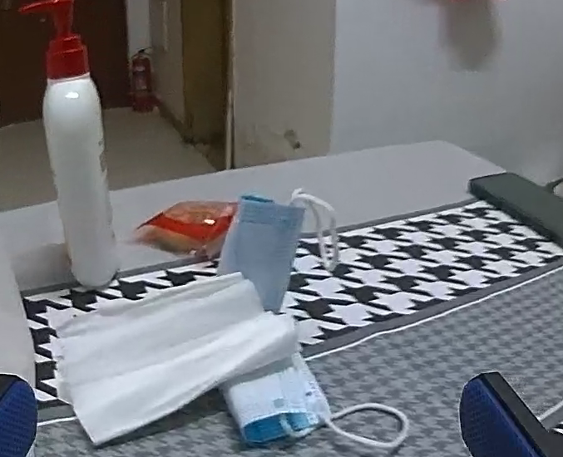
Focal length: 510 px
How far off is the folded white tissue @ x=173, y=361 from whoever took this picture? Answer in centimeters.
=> It's about 24.6 centimeters away.
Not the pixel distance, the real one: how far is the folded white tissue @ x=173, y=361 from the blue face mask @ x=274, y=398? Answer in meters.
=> Around 0.054 meters, point to point.
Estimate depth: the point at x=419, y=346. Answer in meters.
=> Looks like 0.298 meters.
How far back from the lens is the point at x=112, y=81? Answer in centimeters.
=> 354.2 centimeters, roughly.
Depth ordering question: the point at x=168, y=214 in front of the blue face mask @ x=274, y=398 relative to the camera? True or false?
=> False.
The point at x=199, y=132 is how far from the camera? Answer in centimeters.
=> That's 286.3 centimeters.
